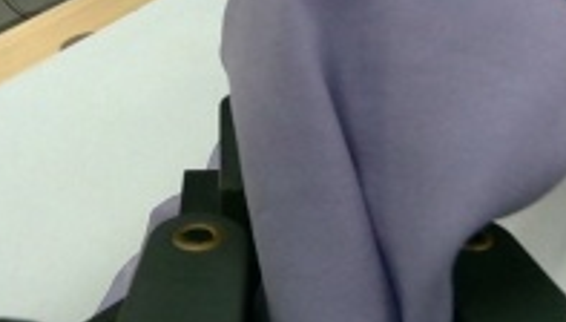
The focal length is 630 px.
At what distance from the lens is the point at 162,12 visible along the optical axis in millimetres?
563

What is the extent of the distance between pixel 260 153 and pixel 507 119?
1.07 inches

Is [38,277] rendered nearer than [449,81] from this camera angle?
No

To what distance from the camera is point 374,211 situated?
0.232 feet

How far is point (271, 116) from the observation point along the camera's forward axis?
2.74 inches

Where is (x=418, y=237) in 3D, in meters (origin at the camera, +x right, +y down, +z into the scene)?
(0.014, 0.008, 0.069)

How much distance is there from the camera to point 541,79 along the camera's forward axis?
7.1 centimetres

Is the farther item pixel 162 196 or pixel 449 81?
pixel 162 196

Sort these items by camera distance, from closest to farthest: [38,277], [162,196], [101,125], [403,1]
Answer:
[403,1] < [38,277] < [162,196] < [101,125]

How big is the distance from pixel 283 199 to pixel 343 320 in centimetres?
1.4

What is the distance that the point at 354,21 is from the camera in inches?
2.66

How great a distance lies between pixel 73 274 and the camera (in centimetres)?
35.0

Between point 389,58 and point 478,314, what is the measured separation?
0.093 ft

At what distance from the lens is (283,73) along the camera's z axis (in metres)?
0.068

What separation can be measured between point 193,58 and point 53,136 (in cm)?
13.5

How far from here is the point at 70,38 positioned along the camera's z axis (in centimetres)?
56.6

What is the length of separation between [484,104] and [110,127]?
40.1 centimetres

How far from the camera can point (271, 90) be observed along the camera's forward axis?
69 millimetres

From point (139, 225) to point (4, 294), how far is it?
0.083 m

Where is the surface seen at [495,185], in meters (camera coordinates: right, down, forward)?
(0.023, 0.002, 0.069)

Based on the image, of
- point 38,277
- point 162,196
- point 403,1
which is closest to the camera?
point 403,1

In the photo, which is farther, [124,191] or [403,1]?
[124,191]

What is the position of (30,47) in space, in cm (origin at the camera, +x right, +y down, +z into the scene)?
(-23.4, -10.5, 55.5)
